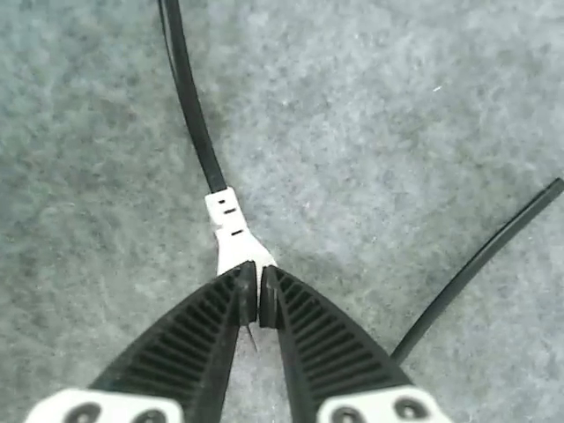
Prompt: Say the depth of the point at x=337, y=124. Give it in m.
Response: 0.131 m

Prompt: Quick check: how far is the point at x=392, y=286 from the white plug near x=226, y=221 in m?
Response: 0.064 m

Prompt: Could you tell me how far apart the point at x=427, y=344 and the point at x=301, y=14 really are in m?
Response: 0.124 m

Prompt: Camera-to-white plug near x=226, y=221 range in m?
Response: 0.130 m

